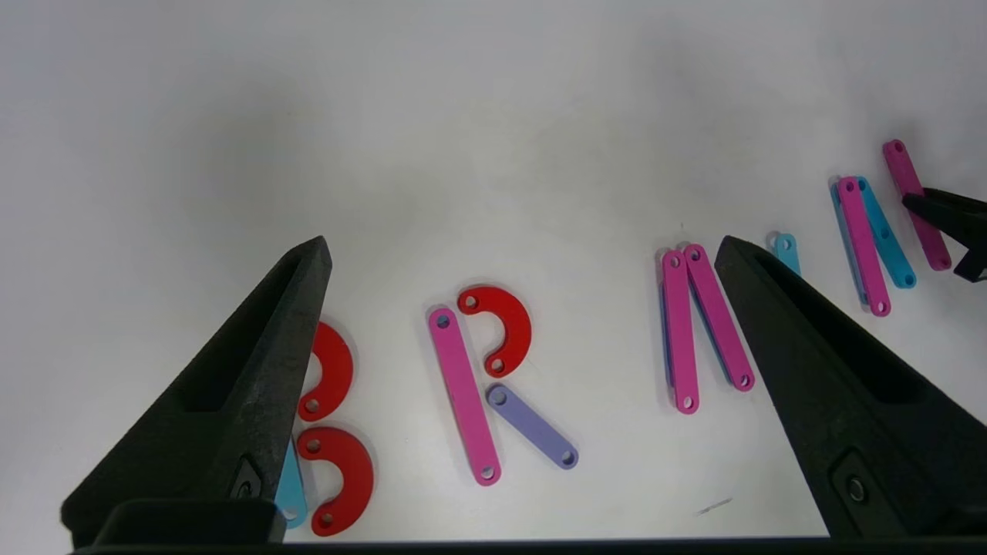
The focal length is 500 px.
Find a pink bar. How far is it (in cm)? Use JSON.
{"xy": [443, 326], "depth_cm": 36.0}
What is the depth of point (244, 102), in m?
0.343
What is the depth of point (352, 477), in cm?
33.8
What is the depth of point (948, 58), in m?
0.496
